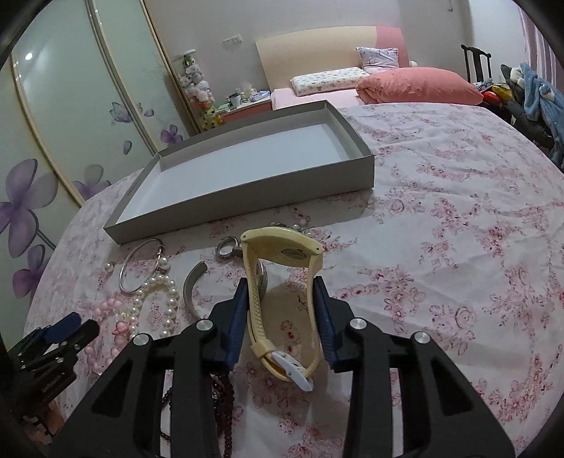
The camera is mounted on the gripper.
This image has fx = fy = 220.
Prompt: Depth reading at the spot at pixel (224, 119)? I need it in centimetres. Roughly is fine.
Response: 175 centimetres

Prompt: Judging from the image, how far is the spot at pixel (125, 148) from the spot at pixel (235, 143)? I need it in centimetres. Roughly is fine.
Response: 127 centimetres

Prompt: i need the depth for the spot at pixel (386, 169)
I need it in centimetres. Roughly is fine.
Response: 20 centimetres

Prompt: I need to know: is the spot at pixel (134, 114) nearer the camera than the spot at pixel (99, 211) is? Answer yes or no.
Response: no

